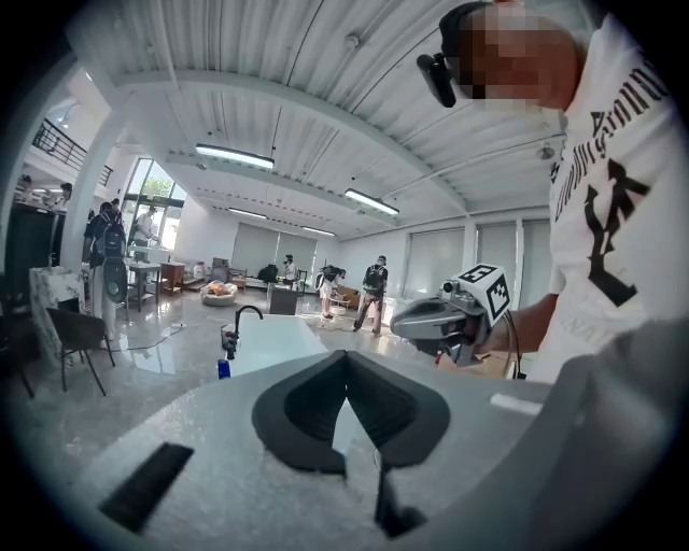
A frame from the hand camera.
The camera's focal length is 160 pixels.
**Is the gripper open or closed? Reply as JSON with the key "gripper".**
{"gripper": "closed"}

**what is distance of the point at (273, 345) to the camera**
1.21 m

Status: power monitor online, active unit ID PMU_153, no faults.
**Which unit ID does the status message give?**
PMU_153

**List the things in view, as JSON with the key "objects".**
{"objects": ["gripper jaws", "person in white printed shirt", "grey handheld device with black-and-white marker", "white table", "black curved faucet-like fixture", "chair", "people in background", "ceiling lights", "windows", "shiny floor"]}

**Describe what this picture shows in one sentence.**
A fisheye view over dark gripper jaws in a bright, white-walled hall, with a person in a white printed shirt holding a grey device on the right and several people standing in the background.

